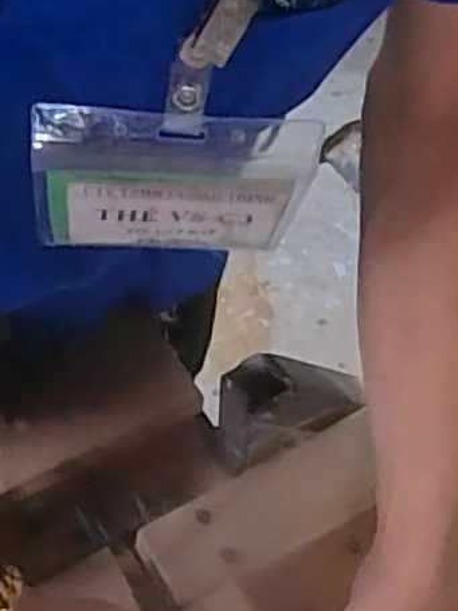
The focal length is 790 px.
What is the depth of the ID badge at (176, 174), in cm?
29.7
